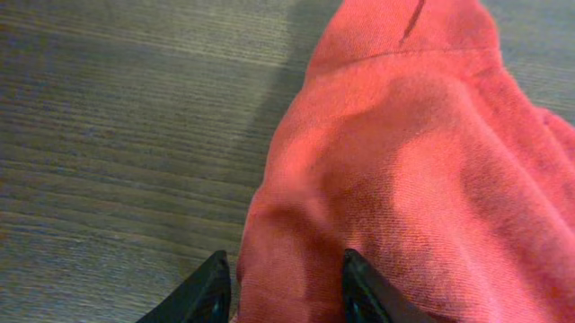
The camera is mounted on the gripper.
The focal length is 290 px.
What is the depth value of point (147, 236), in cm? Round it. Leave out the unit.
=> 13
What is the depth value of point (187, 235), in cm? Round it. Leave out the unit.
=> 13
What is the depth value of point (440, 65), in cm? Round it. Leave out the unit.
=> 11
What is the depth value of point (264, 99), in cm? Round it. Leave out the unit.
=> 16
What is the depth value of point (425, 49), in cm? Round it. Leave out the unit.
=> 12
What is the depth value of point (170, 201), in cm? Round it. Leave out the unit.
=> 14
